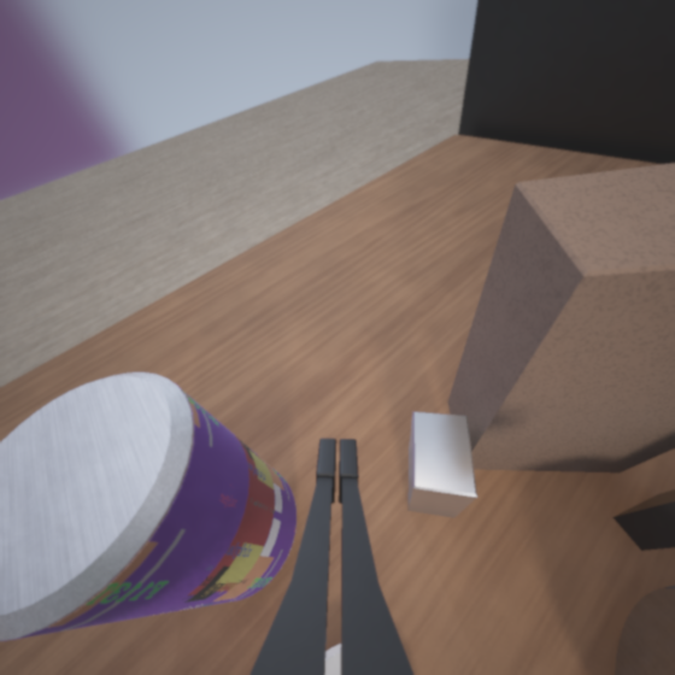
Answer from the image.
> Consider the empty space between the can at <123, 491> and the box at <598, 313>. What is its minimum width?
10.0 centimeters.
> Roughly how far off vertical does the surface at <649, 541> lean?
0°.
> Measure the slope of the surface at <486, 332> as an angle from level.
90°.
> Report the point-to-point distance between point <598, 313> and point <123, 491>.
12.3 centimeters.
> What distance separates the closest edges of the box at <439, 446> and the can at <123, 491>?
6.4 centimeters.
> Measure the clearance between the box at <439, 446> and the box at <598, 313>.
0.5 centimeters.
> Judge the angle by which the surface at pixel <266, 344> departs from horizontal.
0°.
